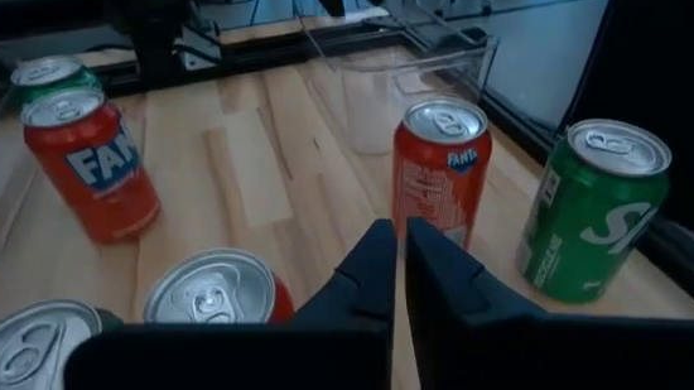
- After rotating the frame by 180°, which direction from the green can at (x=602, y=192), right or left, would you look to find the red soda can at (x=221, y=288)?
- right
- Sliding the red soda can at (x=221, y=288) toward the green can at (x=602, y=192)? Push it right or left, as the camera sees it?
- right
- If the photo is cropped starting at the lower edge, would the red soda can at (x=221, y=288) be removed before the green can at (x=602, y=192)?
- yes
